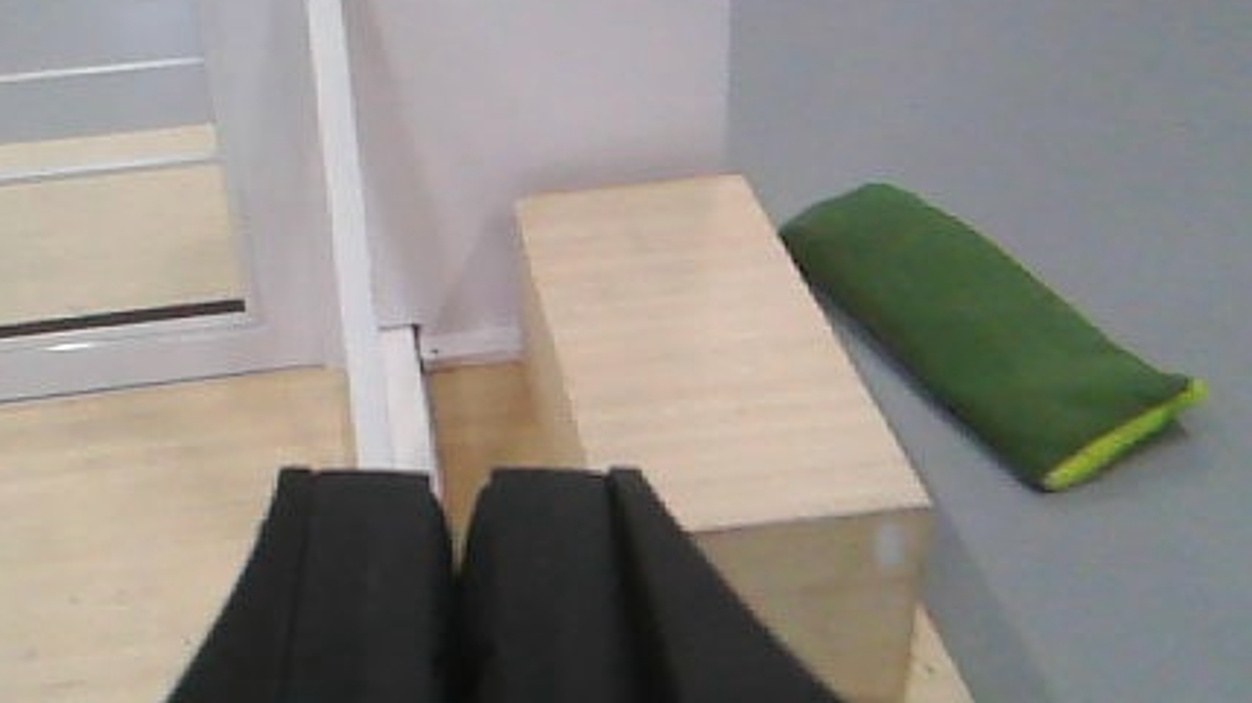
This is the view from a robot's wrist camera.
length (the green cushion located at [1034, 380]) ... 49.5 centimetres
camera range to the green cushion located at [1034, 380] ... 163.8 centimetres
